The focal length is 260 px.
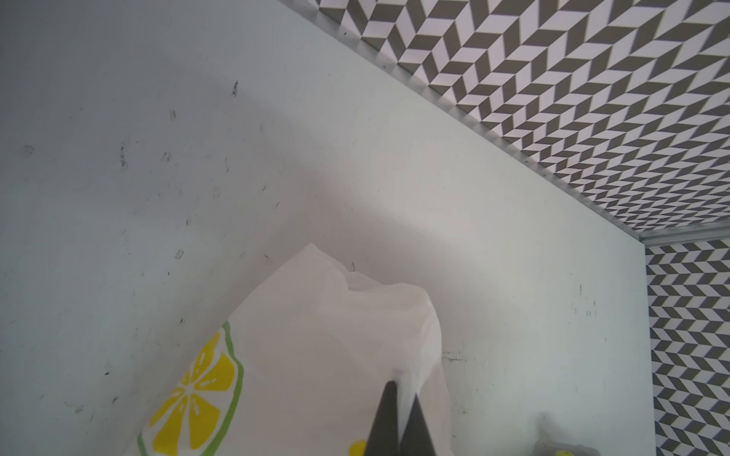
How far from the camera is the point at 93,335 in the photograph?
6.31 inches

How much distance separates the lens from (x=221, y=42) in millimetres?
223

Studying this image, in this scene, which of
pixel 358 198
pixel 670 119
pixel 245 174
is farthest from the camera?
pixel 670 119

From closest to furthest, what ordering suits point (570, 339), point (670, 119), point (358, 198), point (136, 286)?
point (136, 286) < point (358, 198) < point (670, 119) < point (570, 339)

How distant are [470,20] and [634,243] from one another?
683mm

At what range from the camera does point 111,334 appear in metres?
0.164

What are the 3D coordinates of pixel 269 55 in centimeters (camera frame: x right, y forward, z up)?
(-10.2, 24.3, 16.1)

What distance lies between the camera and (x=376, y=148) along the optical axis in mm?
291

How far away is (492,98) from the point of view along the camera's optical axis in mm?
349

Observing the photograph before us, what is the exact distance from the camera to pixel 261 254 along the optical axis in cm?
21.5

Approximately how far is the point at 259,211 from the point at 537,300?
41.5 centimetres

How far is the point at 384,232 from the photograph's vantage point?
0.280m

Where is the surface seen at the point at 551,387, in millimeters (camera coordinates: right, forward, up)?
(270, 394, -218)

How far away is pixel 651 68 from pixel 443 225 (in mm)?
284

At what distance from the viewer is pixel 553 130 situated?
0.387m

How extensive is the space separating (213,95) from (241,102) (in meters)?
0.020

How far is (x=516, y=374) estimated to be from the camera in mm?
357

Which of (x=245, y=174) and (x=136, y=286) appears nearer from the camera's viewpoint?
(x=136, y=286)

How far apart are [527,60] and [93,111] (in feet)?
1.330

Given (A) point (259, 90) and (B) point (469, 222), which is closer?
(A) point (259, 90)

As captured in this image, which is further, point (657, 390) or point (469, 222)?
point (657, 390)

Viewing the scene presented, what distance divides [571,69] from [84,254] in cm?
48.1

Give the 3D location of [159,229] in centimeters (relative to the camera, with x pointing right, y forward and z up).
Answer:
(-15.6, 18.4, 0.4)
